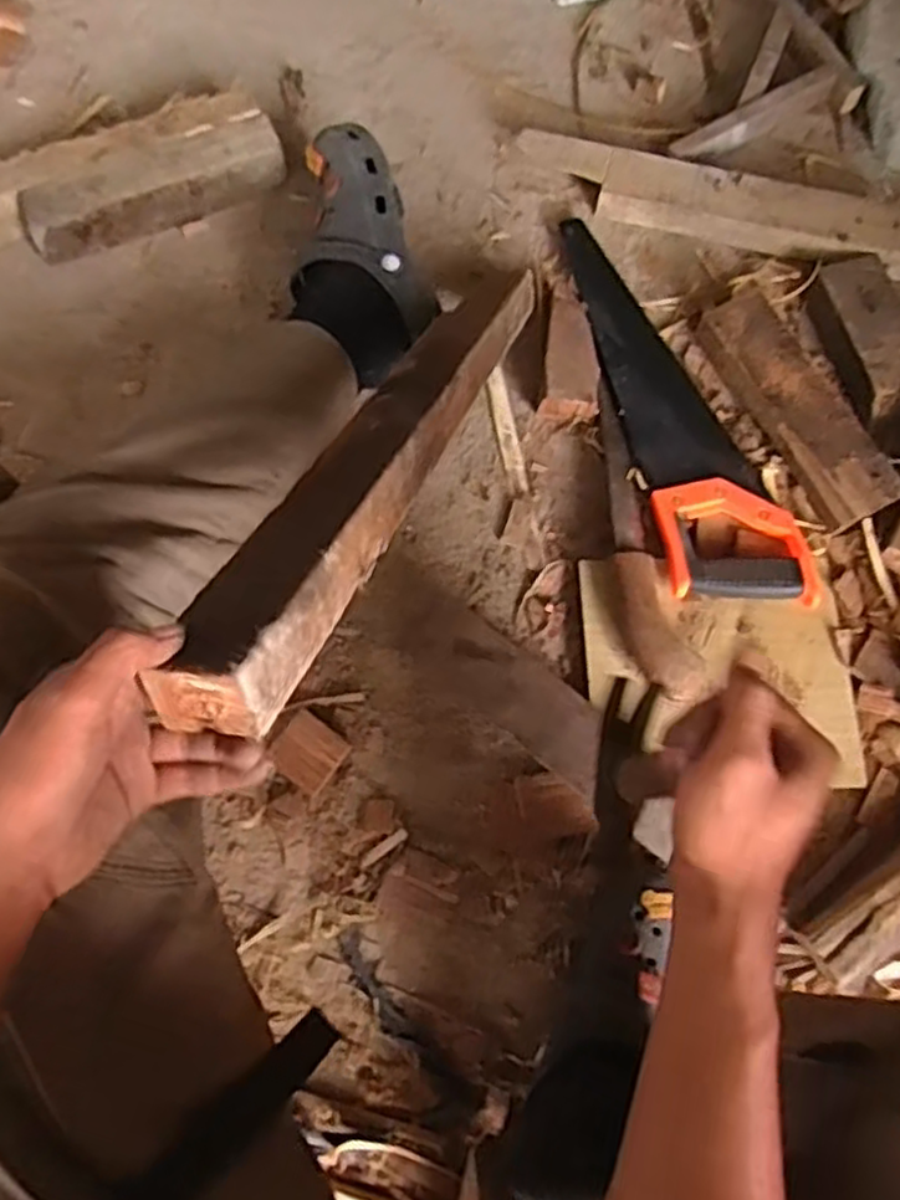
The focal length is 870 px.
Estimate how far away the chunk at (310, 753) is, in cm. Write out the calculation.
Endpoints: (278, 733), (334, 776)
Actual span ~ 6.0 cm
Span in the image = sqrt((334 - 278)**2 + (776 - 733)**2) = 71 px
Depth = focal length * actual span / span in the image = 870 * 6.0 / 71 = 73.5 cm
